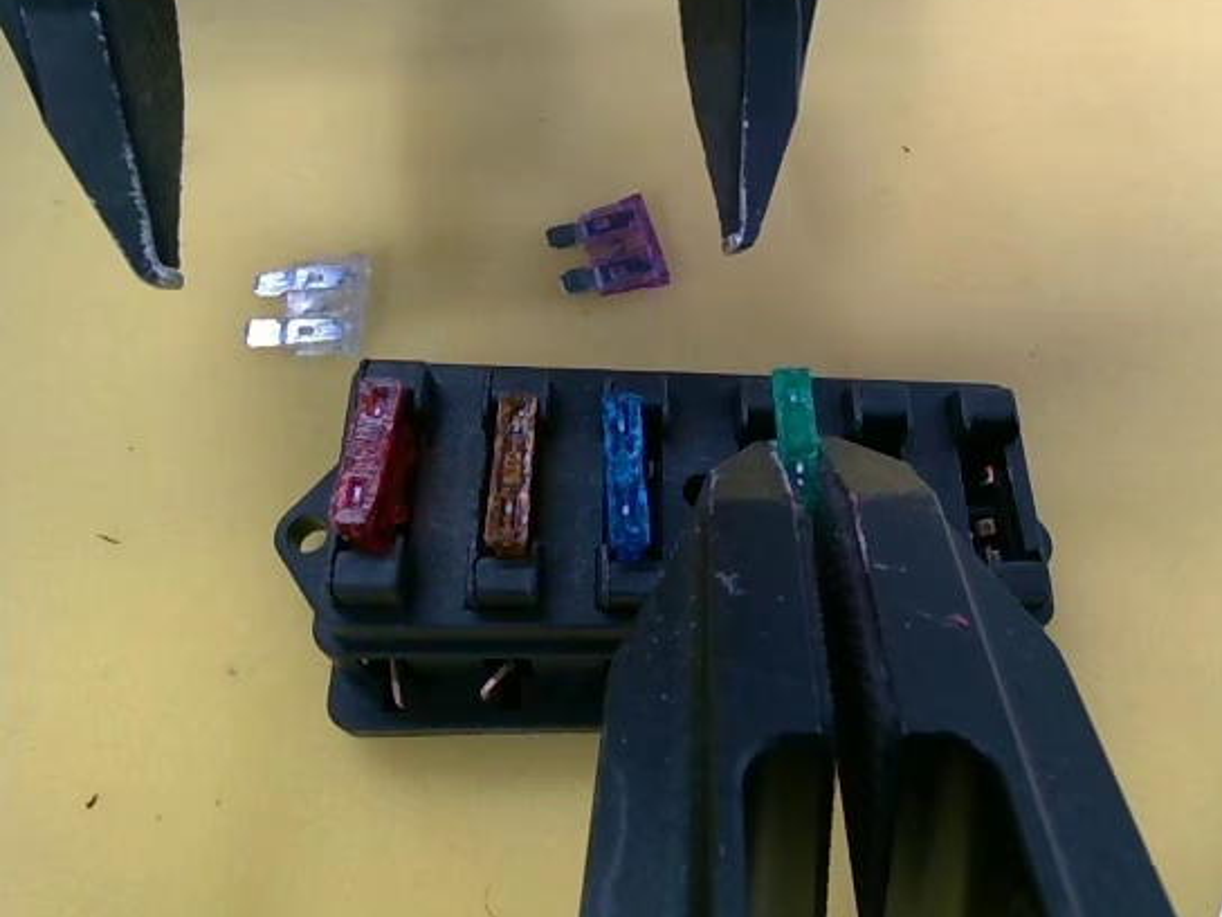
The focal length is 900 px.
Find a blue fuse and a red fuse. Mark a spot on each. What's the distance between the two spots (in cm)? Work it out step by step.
Blue fuse: at (625, 493), depth: about 11.3 cm
Red fuse: at (367, 500), depth: about 10.2 cm
Difference in the image plane: about 2.8 cm
Depth difference = 11.3 - 10.2 = 1.1 cm
Total distance = sqrt(difference in the image plane^2 + depth difference^2) = sqrt(2.8^2 + 1.1^2) = 3.0 cm
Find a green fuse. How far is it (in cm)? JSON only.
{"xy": [791, 385], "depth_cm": 11.2}
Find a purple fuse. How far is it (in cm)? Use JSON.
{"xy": [616, 234], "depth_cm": 15.7}
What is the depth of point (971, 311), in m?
0.164
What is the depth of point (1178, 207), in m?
0.185
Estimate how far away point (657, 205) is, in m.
0.164
